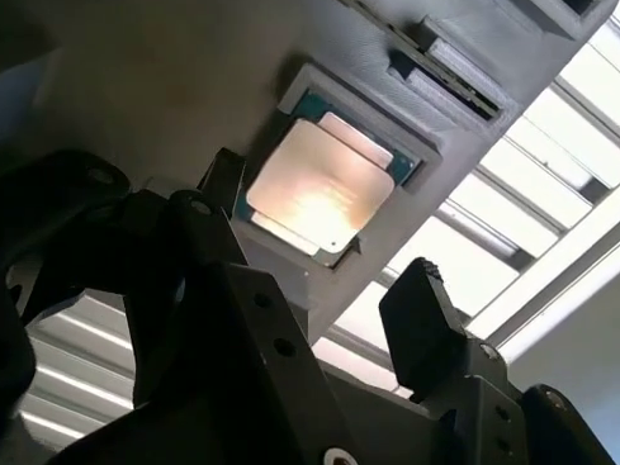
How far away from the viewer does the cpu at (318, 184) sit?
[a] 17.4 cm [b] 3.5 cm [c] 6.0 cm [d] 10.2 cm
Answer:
a
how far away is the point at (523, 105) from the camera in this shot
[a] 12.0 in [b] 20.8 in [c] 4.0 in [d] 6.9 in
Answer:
d
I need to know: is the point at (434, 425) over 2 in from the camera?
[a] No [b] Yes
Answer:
b
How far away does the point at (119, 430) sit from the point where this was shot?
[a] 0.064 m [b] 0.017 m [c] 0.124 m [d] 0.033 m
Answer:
a
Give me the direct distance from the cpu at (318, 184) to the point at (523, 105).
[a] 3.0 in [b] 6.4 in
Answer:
a
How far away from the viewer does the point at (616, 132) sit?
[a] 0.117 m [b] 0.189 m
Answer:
b
